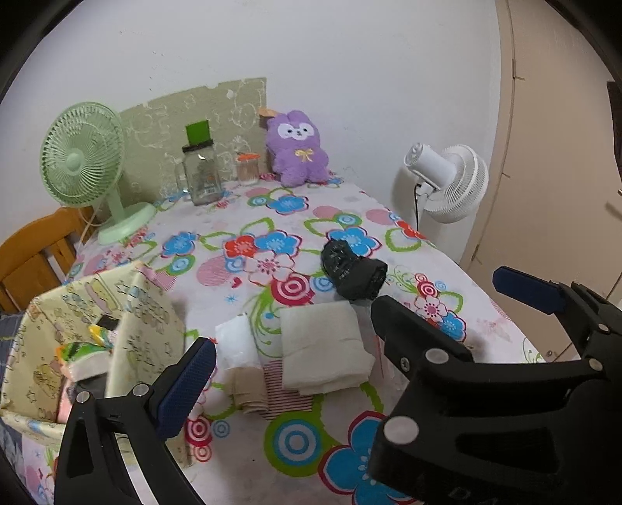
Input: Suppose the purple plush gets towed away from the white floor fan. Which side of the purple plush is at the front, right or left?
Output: left
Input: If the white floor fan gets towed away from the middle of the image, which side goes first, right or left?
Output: right
